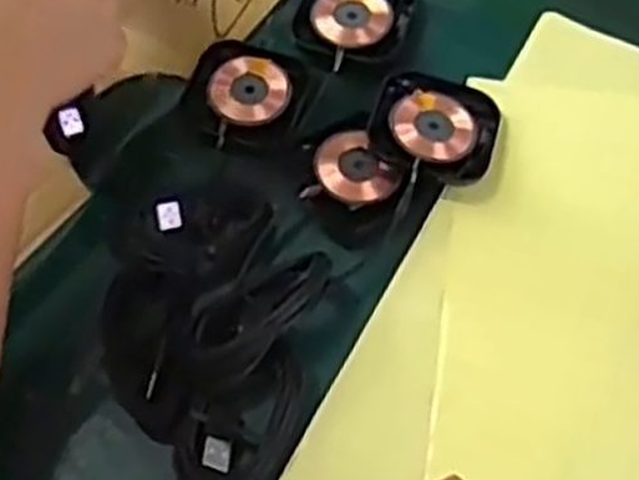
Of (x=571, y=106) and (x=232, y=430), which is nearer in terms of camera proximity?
(x=232, y=430)

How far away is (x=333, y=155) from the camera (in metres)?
0.481

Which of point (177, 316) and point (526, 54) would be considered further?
point (526, 54)

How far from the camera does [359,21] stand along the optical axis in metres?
0.513

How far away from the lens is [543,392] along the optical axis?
1.447 feet

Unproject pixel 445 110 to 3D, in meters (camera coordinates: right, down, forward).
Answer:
(0.061, -0.063, 0.481)

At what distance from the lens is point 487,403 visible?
0.439m

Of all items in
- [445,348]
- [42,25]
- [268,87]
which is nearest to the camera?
[42,25]

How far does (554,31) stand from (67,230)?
0.889 feet

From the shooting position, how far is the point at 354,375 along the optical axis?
1.458 ft

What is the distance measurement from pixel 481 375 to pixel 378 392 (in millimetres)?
46

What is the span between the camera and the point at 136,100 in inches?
19.69

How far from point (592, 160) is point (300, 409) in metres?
0.188

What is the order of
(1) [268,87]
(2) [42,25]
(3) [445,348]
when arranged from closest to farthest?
1. (2) [42,25]
2. (3) [445,348]
3. (1) [268,87]

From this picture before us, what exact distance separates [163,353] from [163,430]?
33 mm

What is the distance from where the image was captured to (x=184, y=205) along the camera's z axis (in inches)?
17.82

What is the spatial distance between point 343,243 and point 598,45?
0.564 ft

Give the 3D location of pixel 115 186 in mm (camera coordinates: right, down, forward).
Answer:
(-101, -26, 480)

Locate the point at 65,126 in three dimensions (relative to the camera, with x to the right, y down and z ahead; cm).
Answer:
(-12.6, -5.6, 47.6)

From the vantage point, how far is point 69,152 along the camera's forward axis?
0.486 meters

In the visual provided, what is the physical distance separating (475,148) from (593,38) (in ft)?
0.315

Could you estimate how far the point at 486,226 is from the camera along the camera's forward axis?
1.556 feet

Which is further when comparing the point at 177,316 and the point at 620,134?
the point at 620,134
